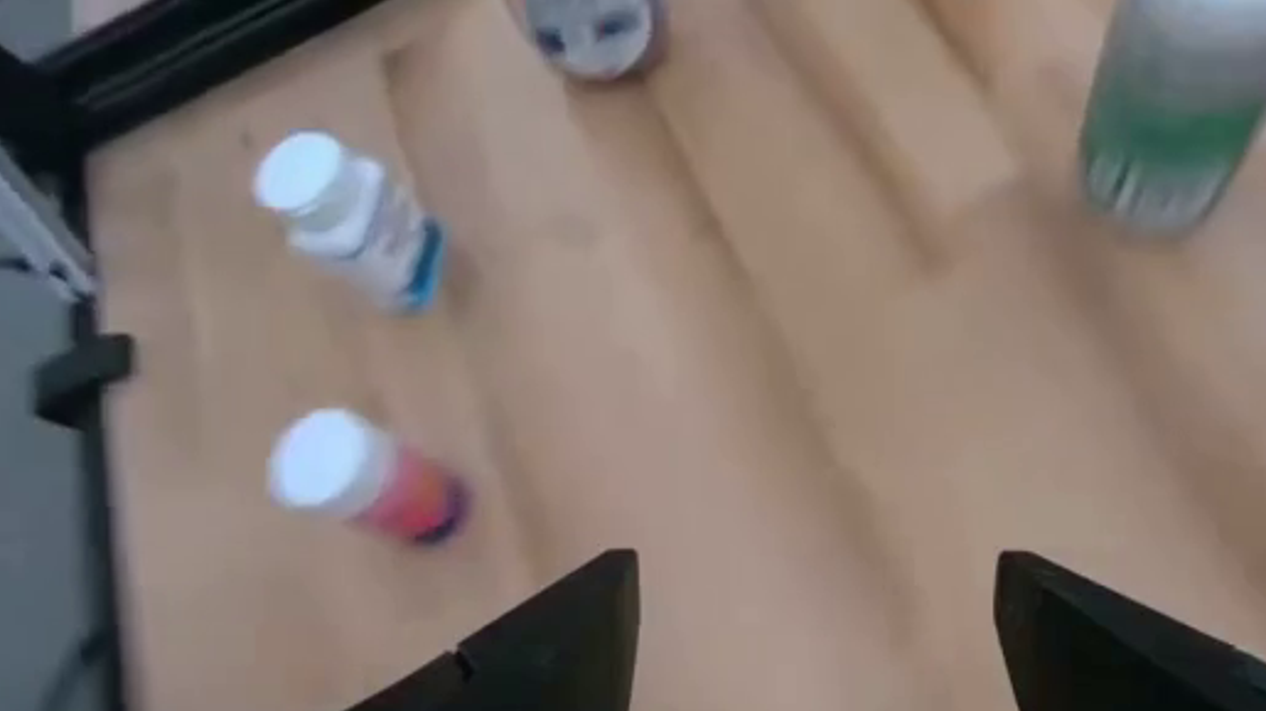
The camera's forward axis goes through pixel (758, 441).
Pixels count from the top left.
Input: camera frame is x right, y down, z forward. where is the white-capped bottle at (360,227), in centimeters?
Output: -17.1, -9.5, 34.7
